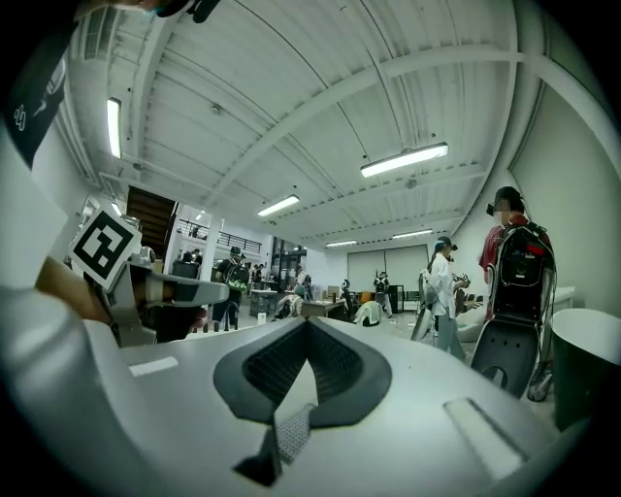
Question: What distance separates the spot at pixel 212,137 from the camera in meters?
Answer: 1.52 m

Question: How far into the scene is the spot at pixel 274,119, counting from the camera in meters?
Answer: 1.39 m

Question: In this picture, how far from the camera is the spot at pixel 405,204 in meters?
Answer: 2.98 m

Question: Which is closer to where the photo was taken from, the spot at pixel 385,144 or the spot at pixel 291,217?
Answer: the spot at pixel 385,144

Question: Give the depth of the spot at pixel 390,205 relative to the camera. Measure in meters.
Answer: 3.09 m

